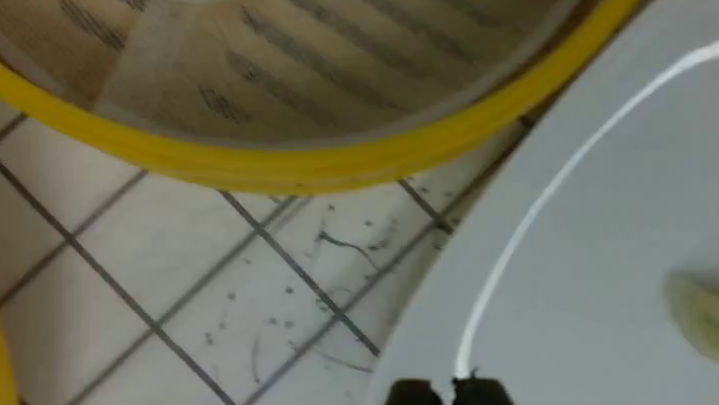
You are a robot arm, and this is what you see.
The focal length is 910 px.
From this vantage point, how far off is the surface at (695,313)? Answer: 11.8 in
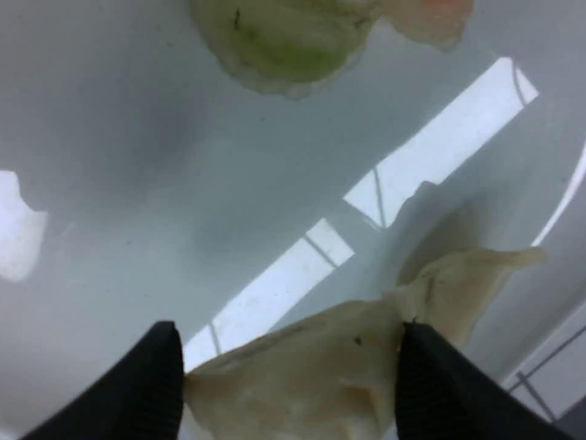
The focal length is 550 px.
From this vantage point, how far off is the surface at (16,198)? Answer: 5.0 in
